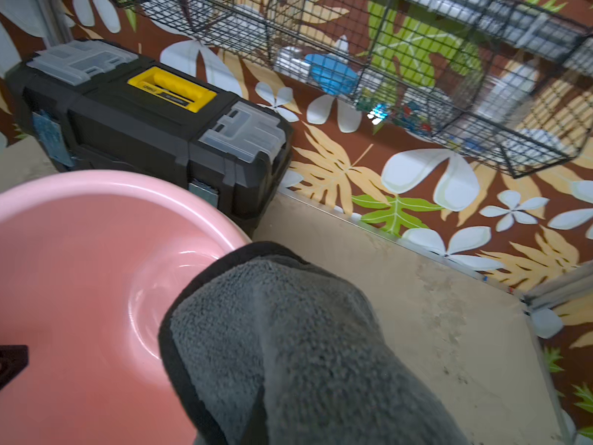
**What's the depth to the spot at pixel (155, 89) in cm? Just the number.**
39.0

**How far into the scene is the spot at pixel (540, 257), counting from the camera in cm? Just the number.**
55.7

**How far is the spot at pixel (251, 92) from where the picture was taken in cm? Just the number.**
49.5

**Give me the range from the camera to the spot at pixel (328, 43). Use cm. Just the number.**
40.1

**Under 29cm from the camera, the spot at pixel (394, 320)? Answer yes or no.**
No.

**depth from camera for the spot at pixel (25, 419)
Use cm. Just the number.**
16.5

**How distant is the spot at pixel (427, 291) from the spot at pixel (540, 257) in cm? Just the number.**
26.1

